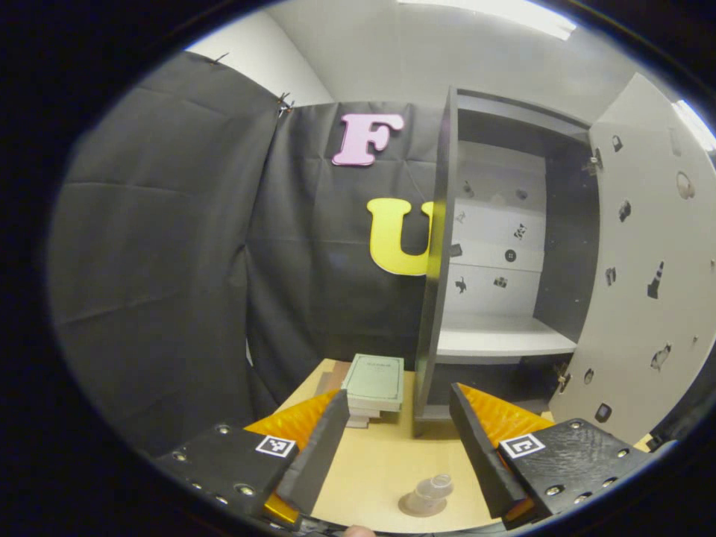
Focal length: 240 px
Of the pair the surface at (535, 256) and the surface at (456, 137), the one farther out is the surface at (535, 256).
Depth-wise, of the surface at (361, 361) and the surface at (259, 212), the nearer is the surface at (361, 361).
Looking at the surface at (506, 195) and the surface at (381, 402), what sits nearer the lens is the surface at (381, 402).
